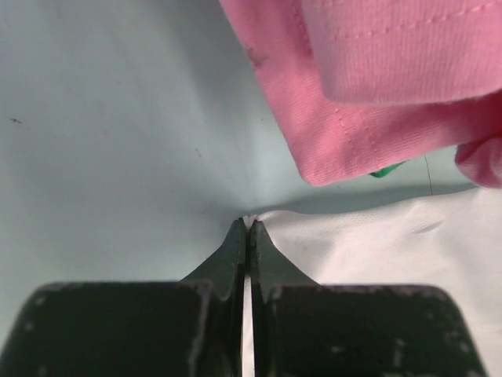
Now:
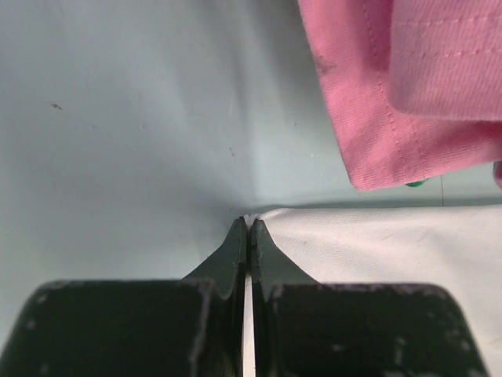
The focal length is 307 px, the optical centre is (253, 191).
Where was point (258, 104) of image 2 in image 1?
[220, 101]
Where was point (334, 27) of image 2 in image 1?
[258, 16]
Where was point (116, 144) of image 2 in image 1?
[80, 153]
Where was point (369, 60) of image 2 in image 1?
[301, 47]
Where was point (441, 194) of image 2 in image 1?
[429, 181]
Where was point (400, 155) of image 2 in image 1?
[350, 145]
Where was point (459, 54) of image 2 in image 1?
[369, 34]
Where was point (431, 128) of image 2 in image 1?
[380, 115]
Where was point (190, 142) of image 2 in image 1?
[155, 146]
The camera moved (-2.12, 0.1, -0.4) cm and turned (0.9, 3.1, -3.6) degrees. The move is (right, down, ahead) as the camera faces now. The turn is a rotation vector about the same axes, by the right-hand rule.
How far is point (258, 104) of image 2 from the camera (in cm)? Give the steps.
Match in image 1: (220, 101)
Lens distortion: small
Corrected for the turn = (220, 101) rotated by (-0.9, -3.1, 3.6) degrees = (209, 103)
Shift in x = 209 - 258 = -49 px
Pixels from centre = 209 - 253 = -44 px
Depth = (focal length * move right - pixels from centre * move ahead) / shift = (307 * (-2.12) - (-44) * (-0.4)) / (-49) = (-650.84 - 17.6) / (-49) = -668.44 / (-49) = 13.6 cm
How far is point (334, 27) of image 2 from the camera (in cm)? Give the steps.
Match in image 1: (258, 16)
Lens distortion: small
Corrected for the turn = (258, 16) rotated by (-0.9, -3.1, 3.6) degrees = (252, 23)
Shift in x = 252 - 334 = -82 px
Pixels from centre = 252 - 253 = -1 px
Depth = (focal length * move right - pixels from centre * move ahead) / shift = (307 * (-2.12) - (-1) * (-0.4)) / (-82) = (-650.84 - 0.4) / (-82) = -651.24 / (-82) = 7.9 cm
